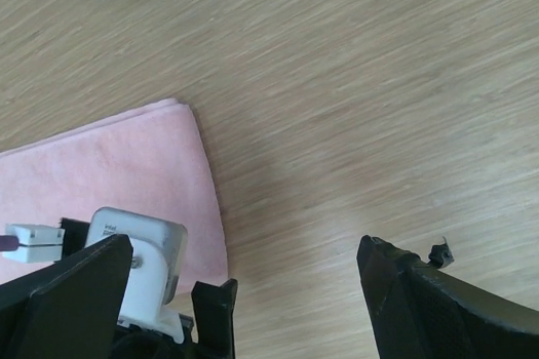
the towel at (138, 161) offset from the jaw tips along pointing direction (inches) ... 7.9
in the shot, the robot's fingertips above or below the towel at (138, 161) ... below
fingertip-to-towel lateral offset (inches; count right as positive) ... -4.3
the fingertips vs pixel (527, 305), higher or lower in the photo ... higher
